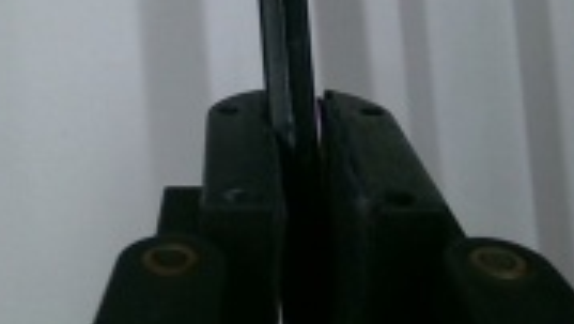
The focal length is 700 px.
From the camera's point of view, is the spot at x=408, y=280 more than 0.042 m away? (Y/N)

Y

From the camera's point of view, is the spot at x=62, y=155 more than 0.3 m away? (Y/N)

N

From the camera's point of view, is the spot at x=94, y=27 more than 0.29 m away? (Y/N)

N

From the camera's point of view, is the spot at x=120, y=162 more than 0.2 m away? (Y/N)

N

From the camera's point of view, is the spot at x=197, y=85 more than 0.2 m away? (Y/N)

N

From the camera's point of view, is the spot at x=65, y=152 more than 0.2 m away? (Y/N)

N

